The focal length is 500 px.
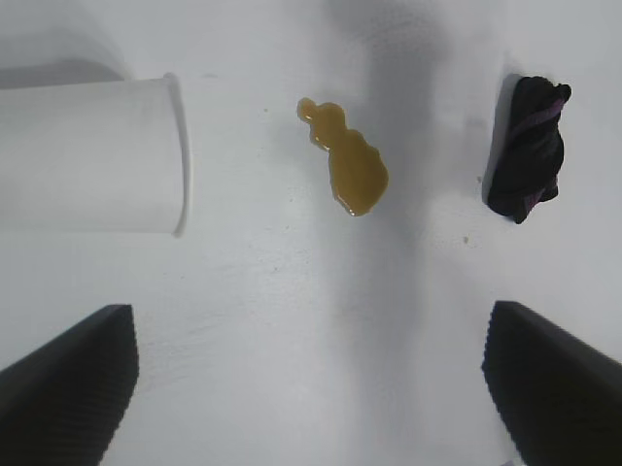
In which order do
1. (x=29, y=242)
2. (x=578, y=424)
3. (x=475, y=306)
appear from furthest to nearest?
(x=475, y=306), (x=29, y=242), (x=578, y=424)

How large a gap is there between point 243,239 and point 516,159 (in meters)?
0.22

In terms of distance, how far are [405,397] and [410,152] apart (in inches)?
7.13

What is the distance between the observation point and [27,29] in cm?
21.0

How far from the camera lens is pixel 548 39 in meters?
0.41

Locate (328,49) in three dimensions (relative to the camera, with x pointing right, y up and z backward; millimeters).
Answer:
(7, 100, -295)

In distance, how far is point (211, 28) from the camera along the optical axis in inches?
9.98

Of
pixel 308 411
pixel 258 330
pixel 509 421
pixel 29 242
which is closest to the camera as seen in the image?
pixel 509 421

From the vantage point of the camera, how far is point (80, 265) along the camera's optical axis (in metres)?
0.23

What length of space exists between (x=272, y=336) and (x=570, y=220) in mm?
315

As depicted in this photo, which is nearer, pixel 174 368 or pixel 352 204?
pixel 174 368

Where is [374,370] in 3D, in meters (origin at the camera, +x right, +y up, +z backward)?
(0.040, -0.106, -0.353)

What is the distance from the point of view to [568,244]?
1.536 ft

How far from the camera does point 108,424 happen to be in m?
0.11

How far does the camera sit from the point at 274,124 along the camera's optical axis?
0.28 metres

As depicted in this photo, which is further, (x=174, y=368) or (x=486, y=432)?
(x=486, y=432)

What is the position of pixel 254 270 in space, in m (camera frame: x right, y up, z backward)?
(-0.036, -0.029, -0.286)

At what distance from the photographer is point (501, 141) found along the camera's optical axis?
15.39 inches

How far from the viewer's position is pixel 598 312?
51.9 centimetres

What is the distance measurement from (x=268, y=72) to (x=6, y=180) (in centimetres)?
13.7

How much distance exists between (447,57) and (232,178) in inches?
7.11

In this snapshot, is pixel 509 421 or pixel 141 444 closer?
pixel 509 421

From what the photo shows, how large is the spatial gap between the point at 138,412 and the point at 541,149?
0.32 meters
